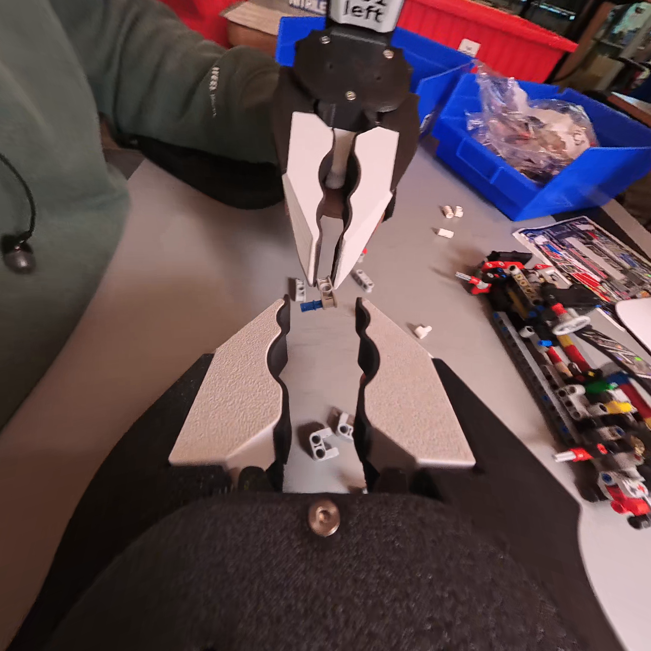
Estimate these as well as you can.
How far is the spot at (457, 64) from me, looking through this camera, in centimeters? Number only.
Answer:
47
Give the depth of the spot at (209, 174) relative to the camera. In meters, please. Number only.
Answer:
0.28
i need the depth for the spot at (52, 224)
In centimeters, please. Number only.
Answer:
17
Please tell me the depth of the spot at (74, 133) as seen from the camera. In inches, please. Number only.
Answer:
7
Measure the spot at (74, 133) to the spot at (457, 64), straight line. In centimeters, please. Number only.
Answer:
58
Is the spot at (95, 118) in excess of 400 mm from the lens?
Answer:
nope
